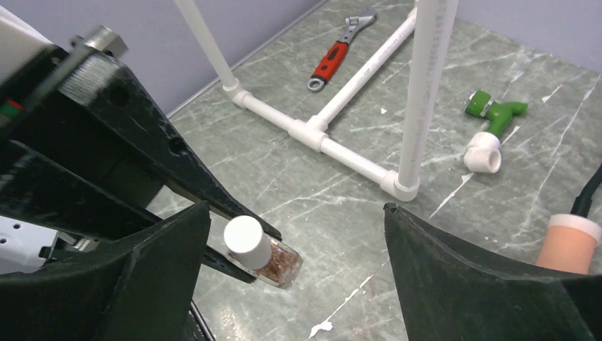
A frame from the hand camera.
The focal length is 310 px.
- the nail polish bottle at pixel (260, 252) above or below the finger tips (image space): Below.
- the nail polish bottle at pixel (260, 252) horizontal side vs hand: Left.
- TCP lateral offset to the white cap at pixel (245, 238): Left by 0.7 in.
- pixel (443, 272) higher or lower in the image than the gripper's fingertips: Lower.
